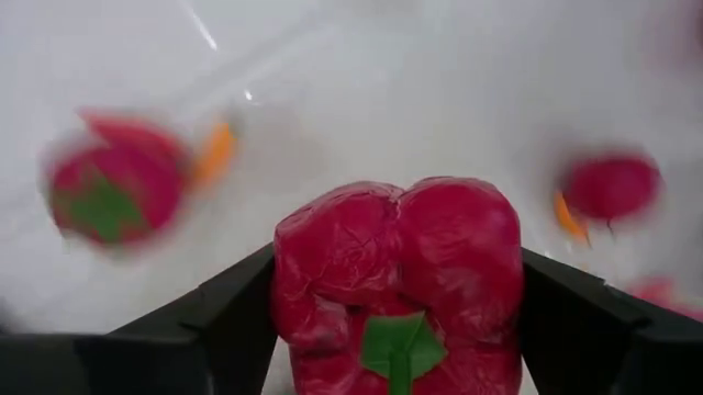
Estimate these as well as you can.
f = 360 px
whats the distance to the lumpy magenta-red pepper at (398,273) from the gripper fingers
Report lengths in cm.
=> My estimate: 3.4 cm.
